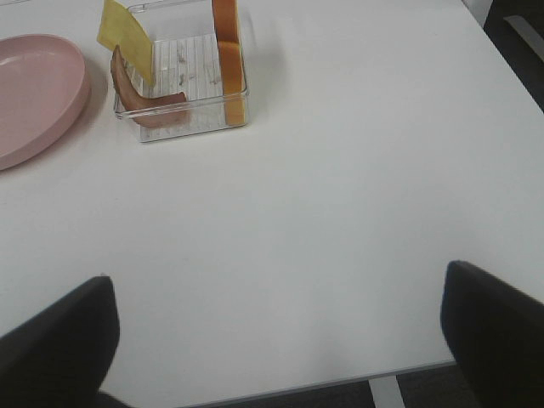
Robot: what's my move to the cheese located at (124,37) in my own frame, on all axes? left by 0.153 m / up by 0.059 m / forward by 0.398 m
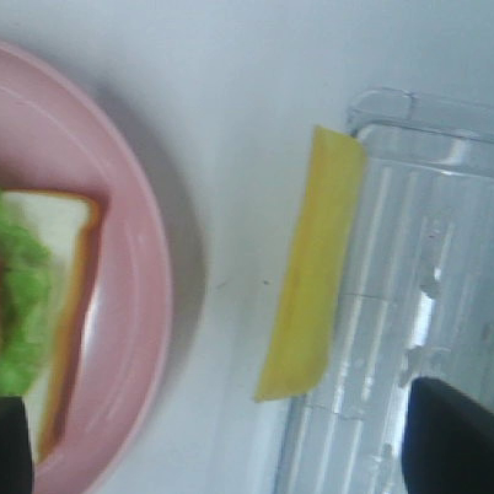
Robot: what's my move to the cheese in my own frame, on all axes? right by 0.036 m / up by 0.002 m / forward by 0.077 m
